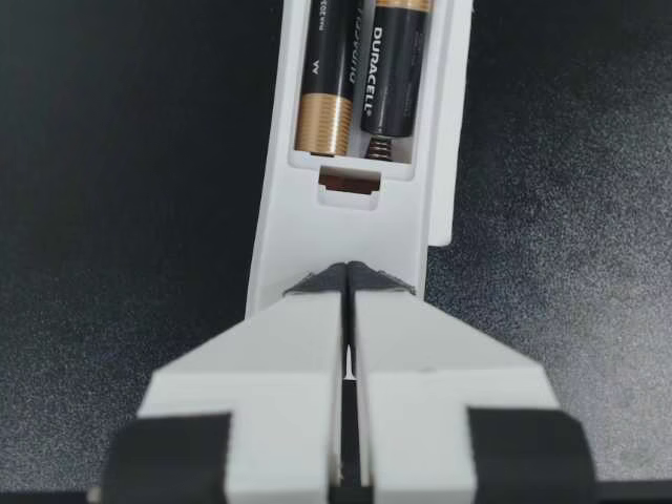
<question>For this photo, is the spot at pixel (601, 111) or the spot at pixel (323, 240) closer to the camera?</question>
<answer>the spot at pixel (323, 240)</answer>
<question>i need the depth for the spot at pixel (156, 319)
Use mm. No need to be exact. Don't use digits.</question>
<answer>one hundred ninety-six millimetres</answer>
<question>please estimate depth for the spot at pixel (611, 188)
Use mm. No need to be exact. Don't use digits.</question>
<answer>two hundred one millimetres</answer>
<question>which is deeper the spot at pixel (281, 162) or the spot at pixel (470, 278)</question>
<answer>the spot at pixel (470, 278)</answer>
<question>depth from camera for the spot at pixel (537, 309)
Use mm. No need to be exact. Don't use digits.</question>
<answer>two hundred millimetres</answer>
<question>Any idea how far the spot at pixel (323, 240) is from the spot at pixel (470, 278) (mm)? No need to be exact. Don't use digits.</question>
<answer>fifty-four millimetres</answer>
